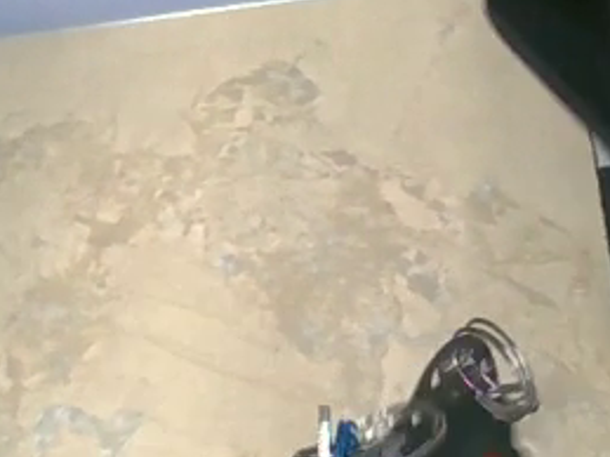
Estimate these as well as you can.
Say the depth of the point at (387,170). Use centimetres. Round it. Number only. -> 59
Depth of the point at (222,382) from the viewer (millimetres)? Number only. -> 507
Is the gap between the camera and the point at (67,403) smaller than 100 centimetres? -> Yes.
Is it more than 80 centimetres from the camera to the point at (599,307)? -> No.
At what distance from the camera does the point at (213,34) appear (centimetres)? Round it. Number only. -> 72
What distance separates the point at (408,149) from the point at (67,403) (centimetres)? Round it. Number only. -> 24
